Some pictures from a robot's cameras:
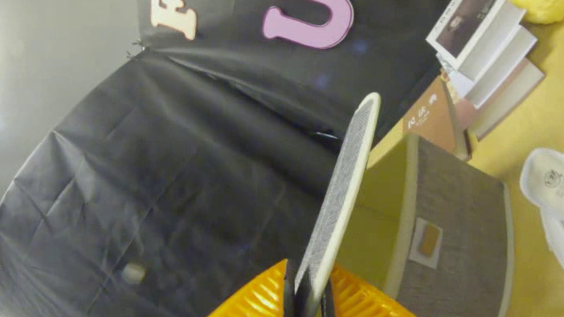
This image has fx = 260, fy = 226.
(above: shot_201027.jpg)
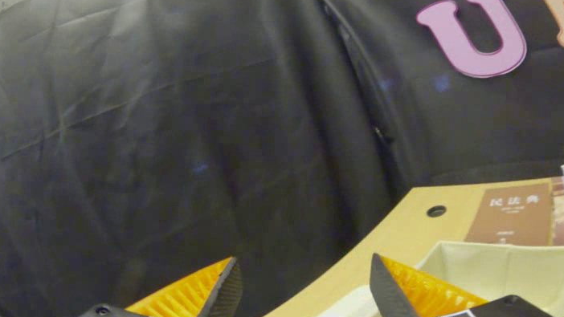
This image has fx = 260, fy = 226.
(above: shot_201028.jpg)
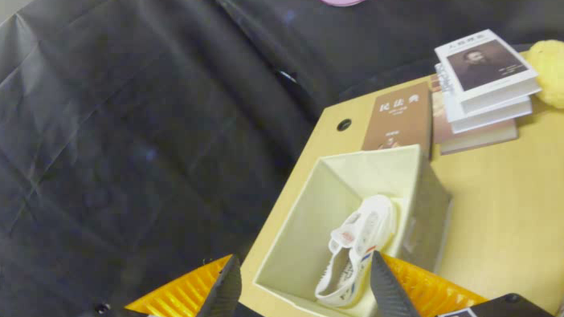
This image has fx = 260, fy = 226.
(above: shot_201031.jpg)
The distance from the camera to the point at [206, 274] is 11.5 centimeters.
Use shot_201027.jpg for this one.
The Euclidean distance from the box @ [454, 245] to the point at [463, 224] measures 2.9 centimeters.
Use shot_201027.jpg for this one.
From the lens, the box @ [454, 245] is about 16.7 centimeters away.
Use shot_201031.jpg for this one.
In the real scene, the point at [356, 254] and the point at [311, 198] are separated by 12.9 centimeters, point to point.
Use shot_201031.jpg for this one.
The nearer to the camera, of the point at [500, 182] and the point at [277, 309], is the point at [500, 182].
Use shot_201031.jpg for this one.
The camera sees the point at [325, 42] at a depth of 96.2 centimeters.
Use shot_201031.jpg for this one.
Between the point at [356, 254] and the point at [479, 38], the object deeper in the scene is the point at [479, 38].
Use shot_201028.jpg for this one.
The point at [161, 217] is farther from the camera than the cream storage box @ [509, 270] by 43.5 centimeters.
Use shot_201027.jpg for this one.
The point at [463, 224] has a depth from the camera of 18.2 centimeters.
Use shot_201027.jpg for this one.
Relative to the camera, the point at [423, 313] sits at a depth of 13.1 centimeters.
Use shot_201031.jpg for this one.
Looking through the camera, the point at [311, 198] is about 43.3 centimeters away.
